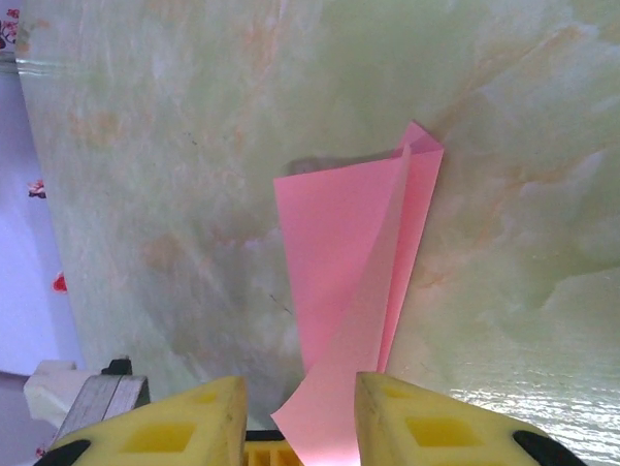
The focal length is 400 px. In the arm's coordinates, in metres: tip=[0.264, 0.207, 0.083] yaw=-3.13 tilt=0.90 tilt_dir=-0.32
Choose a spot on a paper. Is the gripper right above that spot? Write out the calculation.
Paper: at (353, 220)
Where the gripper would land: (458, 315)
Offset right in the image ~ -0.043 m
Offset up in the image ~ 0.029 m
Image right, in the arm's axes = (cos(yaw), sin(yaw)) = (cos(-3.13), sin(-3.13)) = (-1.000, -0.012)
Image up, in the arm's axes = (-sin(yaw), cos(yaw)) = (0.012, -1.000)
Move = offset right * image right + offset up * image up = -0.043 * (-1.000, -0.012) + 0.029 * (0.012, -1.000) = (0.043, -0.028) m
Target = tip + move = (0.264, 0.207) + (0.043, -0.028) = (0.307, 0.179) m
Distance to move = sqrt(0.043**2 + (-0.028)**2) = 0.051 m
Lined up (within 0.02 m)? 0.051 >= 0.02, so no
